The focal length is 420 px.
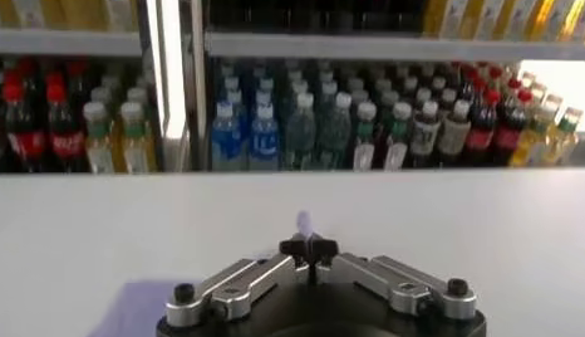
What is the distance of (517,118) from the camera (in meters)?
0.91

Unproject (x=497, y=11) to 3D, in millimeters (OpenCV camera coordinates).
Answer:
(405, -308, 804)

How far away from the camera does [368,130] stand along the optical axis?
35.20 inches

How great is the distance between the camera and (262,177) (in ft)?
0.97

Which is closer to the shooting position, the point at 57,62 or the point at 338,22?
the point at 338,22

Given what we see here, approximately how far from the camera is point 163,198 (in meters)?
0.27

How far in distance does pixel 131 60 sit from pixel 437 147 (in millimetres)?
735

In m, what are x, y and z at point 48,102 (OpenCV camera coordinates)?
(-0.488, -0.132, 0.829)

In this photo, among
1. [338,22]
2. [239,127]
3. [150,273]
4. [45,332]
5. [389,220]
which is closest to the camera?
[45,332]

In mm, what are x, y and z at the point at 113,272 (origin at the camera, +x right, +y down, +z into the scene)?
(-94, 54, 220)

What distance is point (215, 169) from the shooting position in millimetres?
894

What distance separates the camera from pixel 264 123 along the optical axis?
857mm

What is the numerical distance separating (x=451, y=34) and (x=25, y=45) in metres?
0.79

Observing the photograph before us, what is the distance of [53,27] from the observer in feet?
2.36

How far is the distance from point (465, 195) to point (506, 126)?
728mm

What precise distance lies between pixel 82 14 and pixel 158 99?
0.21 meters

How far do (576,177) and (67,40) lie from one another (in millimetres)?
757

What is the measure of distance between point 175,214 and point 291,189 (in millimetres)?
79

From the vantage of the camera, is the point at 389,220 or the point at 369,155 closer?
the point at 389,220

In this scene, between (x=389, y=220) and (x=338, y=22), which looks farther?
(x=338, y=22)

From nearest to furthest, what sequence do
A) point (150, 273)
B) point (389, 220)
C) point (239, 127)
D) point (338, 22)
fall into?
point (150, 273) < point (389, 220) < point (338, 22) < point (239, 127)

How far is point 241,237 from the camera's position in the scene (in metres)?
0.25

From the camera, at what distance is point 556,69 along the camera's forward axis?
3.654ft
